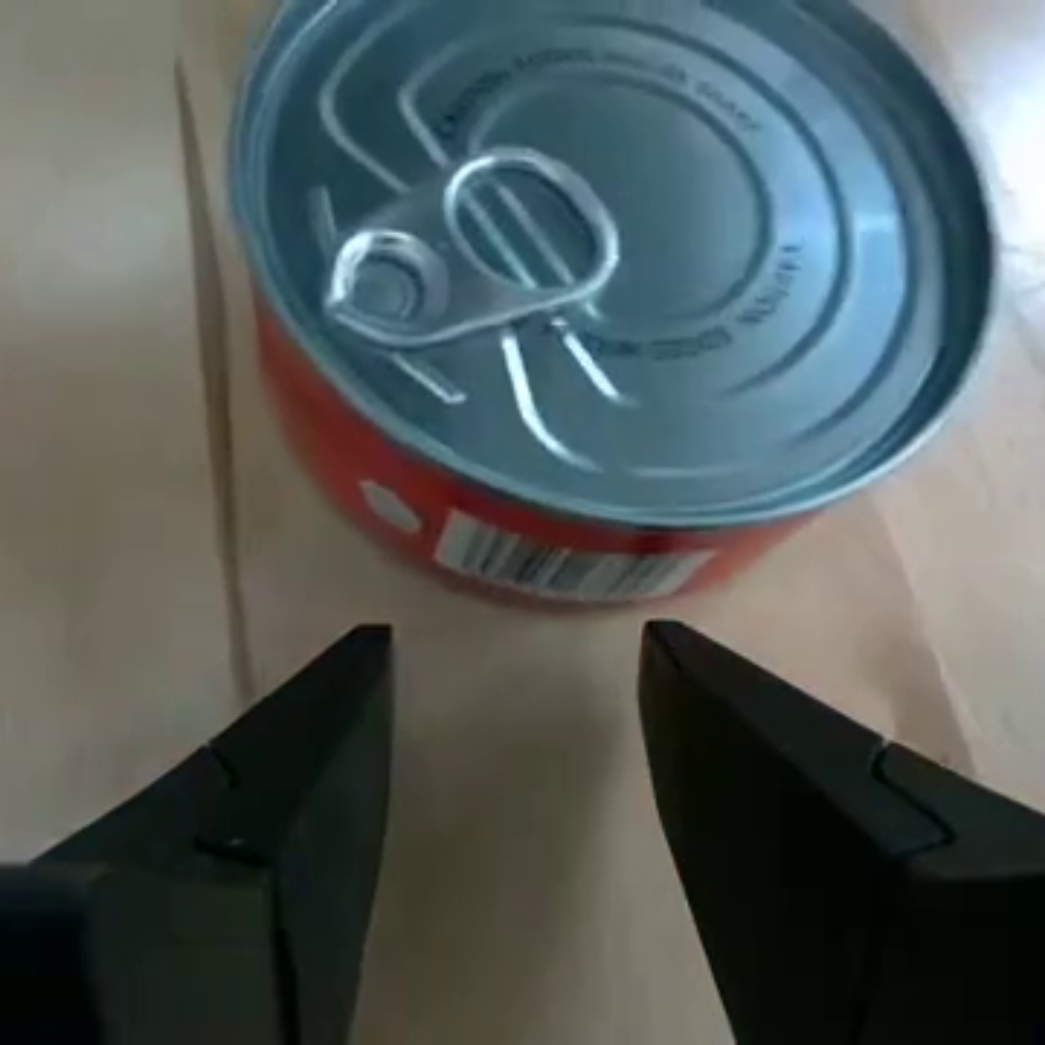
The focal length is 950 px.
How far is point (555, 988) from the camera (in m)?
0.104
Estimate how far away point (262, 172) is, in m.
0.096
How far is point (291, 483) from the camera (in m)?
0.123
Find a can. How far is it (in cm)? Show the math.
Location: (611, 213)
Endpoints: (259, 301), (988, 301)
Size in pixels = 988 - 259 = 729 px
Actual size ≈ 7.7 cm
Depth = focal length · actual size / size in pixels = 950 · 7.7 / 729 = 10.0 cm
